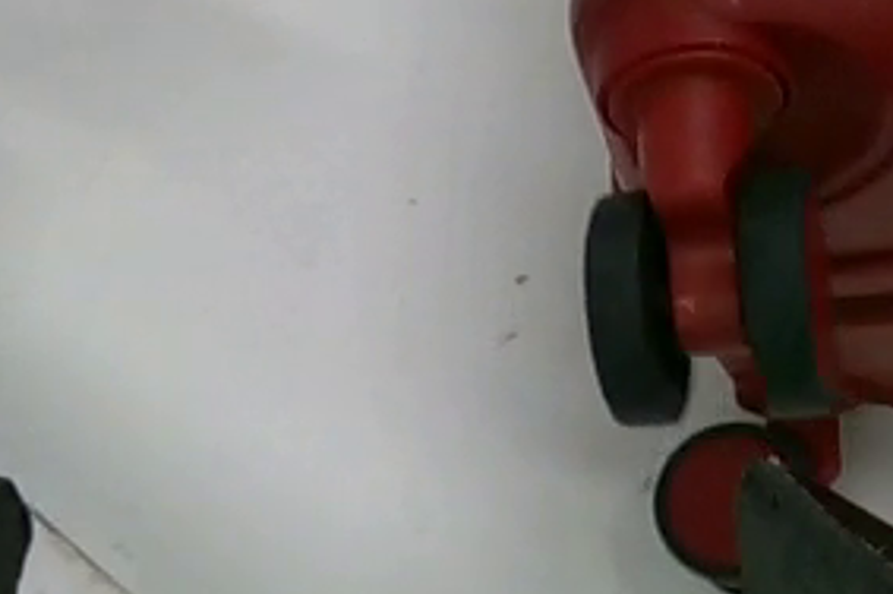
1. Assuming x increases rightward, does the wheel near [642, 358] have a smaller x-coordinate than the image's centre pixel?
No.
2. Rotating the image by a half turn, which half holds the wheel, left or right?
Left.
